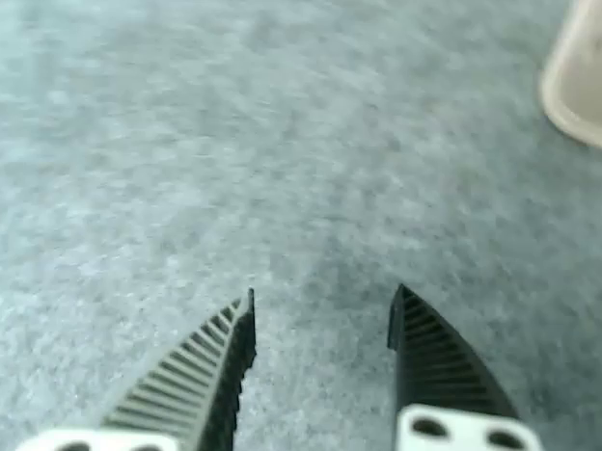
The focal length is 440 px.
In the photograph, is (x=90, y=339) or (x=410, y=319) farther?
(x=90, y=339)

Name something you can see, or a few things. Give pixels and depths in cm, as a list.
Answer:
- basket (581,79): 13.1 cm

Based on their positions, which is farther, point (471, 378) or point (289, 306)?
point (289, 306)

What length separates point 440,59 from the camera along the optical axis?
0.475ft

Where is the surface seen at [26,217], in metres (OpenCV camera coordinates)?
(-0.099, -0.003, 0.157)

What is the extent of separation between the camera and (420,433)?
0.245ft

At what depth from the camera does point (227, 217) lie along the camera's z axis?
149 millimetres

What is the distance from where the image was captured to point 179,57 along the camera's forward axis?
15.3 cm

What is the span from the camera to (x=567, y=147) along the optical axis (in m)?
0.140

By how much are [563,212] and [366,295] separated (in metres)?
0.066

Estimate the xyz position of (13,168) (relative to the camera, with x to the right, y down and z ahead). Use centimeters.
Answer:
(-10.5, -2.1, 15.8)

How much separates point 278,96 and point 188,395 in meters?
0.101

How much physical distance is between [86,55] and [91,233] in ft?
0.212

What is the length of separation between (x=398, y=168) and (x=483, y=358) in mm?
65

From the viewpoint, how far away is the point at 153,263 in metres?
0.152

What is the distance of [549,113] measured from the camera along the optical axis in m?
0.140

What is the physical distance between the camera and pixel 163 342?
0.495ft
